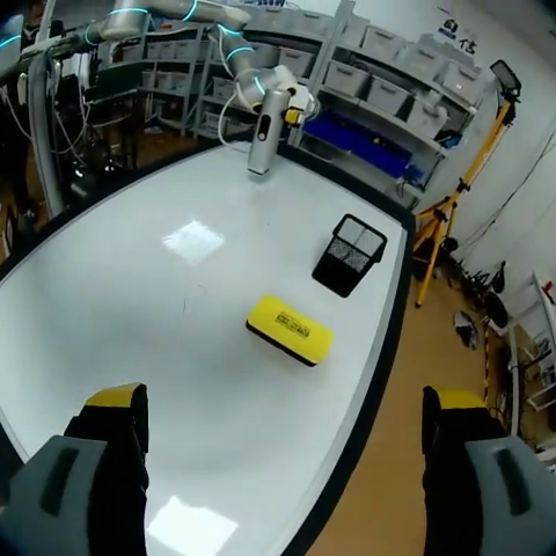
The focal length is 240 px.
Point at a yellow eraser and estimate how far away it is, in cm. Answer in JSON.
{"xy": [293, 333], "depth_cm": 29.9}
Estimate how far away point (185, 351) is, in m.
0.273
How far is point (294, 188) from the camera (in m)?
0.568
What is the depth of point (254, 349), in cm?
30.2
